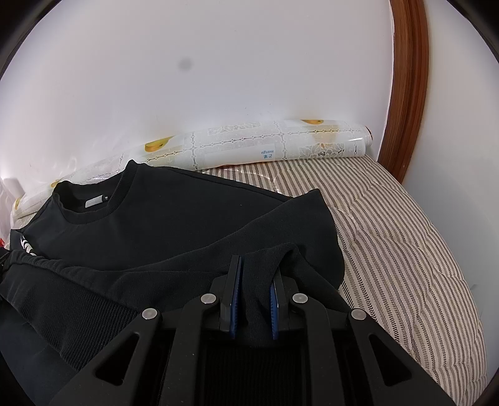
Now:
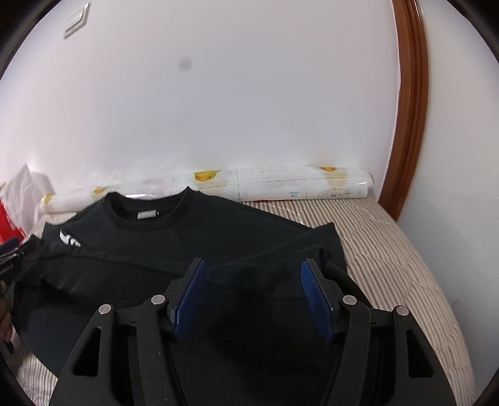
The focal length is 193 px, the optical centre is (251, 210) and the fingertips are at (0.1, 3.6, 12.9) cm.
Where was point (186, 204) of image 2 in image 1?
[128, 182]
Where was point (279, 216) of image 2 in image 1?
[248, 185]
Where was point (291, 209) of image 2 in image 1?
[265, 173]
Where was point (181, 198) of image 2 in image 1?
[122, 175]
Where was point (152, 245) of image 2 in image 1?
[94, 237]
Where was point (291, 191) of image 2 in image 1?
[263, 151]
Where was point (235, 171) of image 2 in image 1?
[191, 134]
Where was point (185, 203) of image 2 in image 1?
[126, 180]
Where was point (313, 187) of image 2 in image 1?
[293, 143]
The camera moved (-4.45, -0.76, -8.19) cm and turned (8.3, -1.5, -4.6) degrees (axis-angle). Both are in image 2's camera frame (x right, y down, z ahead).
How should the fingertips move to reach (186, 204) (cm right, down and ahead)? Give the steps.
Same point in image 1: (128, 182)
Lens distortion: too large to triangulate
Depth ≈ 29.4 cm
Right of the camera ≈ -10.2 cm
Down from the camera ≈ -0.9 cm
Offset = (right, down, depth) - fingertips = (-10.2, -0.9, 29.4) - (0.1, 3.6, 12.9) = (-10.3, -4.5, 16.5) cm
Is that point where the fingertips would close? no
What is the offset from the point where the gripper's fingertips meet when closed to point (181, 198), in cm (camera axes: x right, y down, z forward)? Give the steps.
Same point in image 1: (122, 175)
Lens distortion: too large to triangulate
Depth ≈ 31.8 cm
Right of the camera ≈ -12.1 cm
Down from the camera ≈ -2.1 cm
Offset = (right, down, depth) - fingertips = (-12.1, -2.1, 31.8) - (0.1, 3.6, 12.9) = (-12.2, -5.7, 18.9) cm
Is that point where the fingertips would close? no
